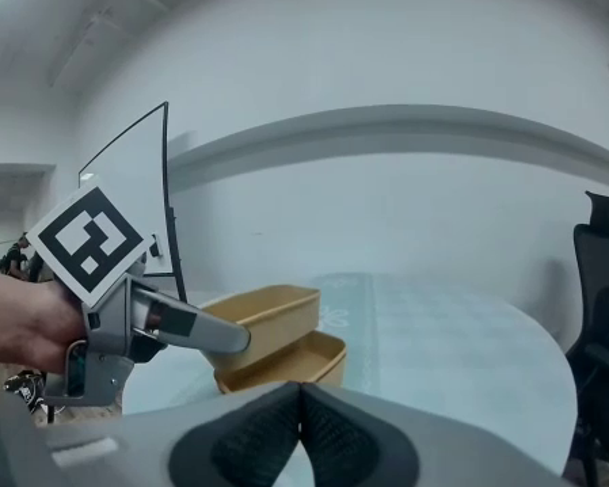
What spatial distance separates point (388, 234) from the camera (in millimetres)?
965

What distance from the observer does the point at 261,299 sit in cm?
31.5

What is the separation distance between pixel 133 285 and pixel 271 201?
1.021 m

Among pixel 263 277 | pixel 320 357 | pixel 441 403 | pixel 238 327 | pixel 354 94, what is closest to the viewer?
pixel 238 327

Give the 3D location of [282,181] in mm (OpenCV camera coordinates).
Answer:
(-113, -331, 1082)

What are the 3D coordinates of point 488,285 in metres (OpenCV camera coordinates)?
(0.954, 0.177, 0.837)

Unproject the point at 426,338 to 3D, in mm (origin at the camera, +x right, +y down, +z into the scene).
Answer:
(248, 182, 346)

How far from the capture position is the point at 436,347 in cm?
31.0

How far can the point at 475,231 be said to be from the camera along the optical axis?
85.3 cm

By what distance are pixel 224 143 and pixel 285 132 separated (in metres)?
0.328

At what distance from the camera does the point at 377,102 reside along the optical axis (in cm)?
79.3

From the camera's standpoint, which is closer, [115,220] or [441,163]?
[115,220]

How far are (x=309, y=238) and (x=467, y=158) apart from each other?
0.894 meters

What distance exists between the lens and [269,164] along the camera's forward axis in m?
1.093

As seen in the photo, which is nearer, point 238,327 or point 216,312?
point 238,327

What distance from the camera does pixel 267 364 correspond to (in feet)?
0.897

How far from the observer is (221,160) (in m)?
1.164

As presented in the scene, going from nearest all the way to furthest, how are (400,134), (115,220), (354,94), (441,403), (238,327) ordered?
(115,220) → (238,327) → (441,403) → (354,94) → (400,134)

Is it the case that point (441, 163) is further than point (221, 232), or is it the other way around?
point (221, 232)

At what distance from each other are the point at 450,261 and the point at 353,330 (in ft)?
2.576

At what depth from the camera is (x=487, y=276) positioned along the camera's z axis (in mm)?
839

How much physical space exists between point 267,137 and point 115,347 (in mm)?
1152

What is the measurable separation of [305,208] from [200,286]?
873mm
